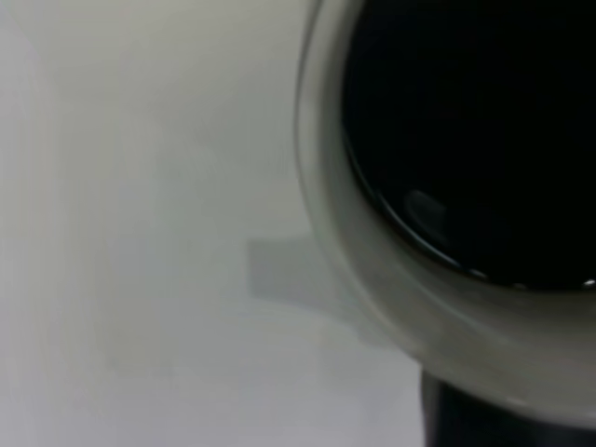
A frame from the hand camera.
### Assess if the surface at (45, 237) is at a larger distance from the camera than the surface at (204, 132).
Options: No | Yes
Yes

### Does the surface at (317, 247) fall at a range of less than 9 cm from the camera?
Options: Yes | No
No

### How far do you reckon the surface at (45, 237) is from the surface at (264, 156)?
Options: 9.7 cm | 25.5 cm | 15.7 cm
9.7 cm

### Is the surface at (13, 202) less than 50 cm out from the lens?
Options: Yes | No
Yes

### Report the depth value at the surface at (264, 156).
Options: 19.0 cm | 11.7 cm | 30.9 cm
19.0 cm

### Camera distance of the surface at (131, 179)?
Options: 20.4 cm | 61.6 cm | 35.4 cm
20.4 cm

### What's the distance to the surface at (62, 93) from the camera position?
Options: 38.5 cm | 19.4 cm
19.4 cm

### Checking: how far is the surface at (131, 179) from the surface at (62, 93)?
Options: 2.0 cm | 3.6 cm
3.6 cm

